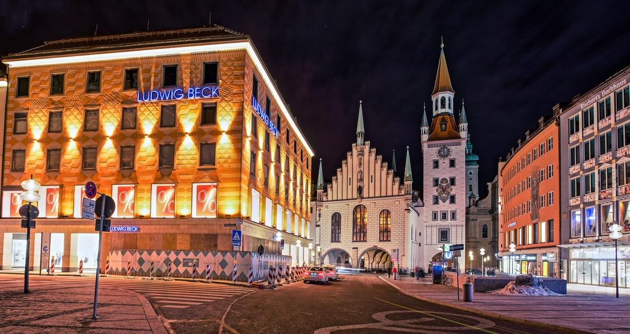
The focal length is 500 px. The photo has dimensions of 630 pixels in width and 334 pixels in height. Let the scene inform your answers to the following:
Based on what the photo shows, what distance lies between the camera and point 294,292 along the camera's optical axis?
22.9 metres

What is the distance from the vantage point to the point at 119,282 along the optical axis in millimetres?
23594

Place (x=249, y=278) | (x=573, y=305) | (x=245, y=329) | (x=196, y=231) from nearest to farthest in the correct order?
(x=245, y=329), (x=573, y=305), (x=249, y=278), (x=196, y=231)

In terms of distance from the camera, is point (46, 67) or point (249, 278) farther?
point (46, 67)

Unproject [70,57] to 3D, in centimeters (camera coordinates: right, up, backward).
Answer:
(-1819, 817, -3750)

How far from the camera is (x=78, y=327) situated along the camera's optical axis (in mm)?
9789

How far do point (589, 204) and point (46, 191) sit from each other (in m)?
40.1

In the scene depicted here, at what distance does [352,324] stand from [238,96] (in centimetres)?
2514

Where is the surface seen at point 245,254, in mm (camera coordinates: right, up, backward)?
(-3954, -4963, -28609)

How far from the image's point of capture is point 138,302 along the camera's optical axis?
14352 mm

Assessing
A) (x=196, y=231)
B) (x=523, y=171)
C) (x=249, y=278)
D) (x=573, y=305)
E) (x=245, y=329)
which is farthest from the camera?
(x=523, y=171)

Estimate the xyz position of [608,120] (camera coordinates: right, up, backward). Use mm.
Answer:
(20242, 3219, -34719)

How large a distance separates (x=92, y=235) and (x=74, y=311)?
2789 centimetres

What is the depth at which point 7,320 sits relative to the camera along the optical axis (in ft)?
33.6

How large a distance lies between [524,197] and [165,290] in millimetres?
44011

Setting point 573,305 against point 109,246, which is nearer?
point 573,305

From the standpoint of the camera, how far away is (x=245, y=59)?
35.3m

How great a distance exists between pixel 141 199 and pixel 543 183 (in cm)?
3497

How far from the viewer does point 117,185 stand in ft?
119

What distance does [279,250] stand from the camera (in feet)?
152

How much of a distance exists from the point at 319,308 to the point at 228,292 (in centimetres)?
635

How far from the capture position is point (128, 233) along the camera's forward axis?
35.3 meters

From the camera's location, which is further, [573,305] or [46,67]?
[46,67]
